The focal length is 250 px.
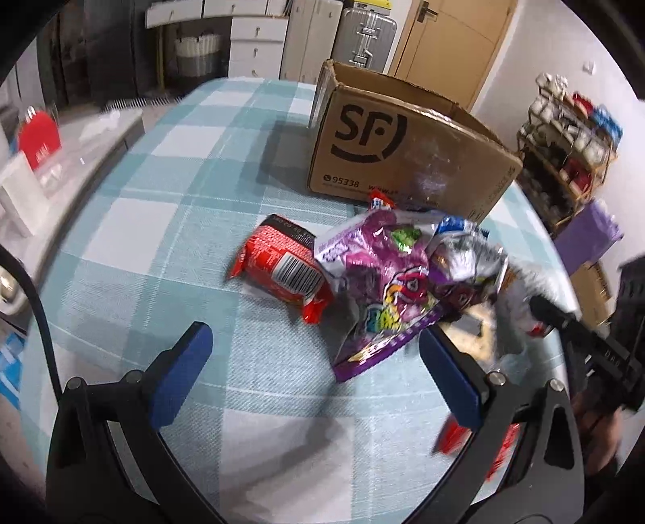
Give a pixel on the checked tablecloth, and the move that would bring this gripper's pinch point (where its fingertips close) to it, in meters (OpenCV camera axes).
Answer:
(169,258), offset (-0.130, -0.031, 0.061)

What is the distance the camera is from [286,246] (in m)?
0.186

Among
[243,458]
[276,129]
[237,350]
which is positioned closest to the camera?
[243,458]

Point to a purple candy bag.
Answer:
(386, 290)

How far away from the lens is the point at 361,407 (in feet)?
0.509

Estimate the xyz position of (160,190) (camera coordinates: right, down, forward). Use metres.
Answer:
(-0.178, -0.073, 0.234)

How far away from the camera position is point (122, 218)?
7.79 inches

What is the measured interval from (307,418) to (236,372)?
0.058m

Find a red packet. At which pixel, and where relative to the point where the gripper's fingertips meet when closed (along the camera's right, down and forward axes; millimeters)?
(281, 270), offset (-25, -23, 45)

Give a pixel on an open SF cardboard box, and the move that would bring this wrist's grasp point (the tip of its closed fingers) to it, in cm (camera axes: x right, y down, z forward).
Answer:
(403,157), offset (8.8, -13.2, 9.5)

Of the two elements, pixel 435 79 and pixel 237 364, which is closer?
pixel 237 364

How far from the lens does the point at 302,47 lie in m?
1.368

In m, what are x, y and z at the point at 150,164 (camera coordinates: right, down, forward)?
(-0.217, -0.118, 0.256)

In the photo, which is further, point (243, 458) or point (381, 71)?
point (381, 71)

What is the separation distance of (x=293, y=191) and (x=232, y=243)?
3.85 inches

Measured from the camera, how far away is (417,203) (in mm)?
264

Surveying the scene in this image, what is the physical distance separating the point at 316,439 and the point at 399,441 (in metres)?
0.066

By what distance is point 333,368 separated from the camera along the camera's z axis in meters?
0.165

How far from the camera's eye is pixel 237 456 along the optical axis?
113 mm

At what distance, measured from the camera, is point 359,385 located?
0.543 feet

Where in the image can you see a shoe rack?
(572, 136)

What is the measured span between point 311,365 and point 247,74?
217.8cm

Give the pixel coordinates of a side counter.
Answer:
(60,161)
